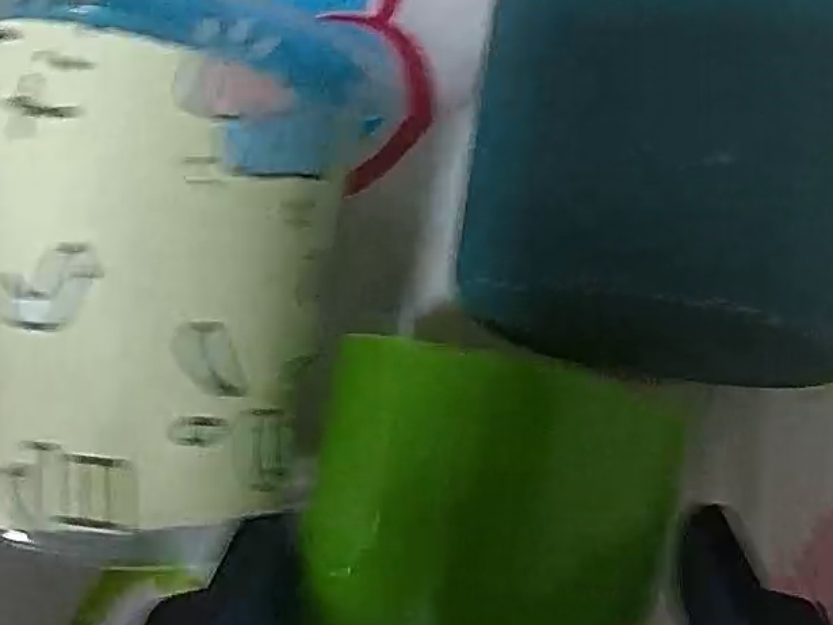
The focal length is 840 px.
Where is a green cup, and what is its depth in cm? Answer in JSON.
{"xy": [477, 537], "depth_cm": 9.4}
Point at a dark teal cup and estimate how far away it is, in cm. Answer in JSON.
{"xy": [680, 63], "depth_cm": 9.9}
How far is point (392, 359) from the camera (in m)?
0.10
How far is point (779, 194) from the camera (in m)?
0.10
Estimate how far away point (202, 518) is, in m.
0.10
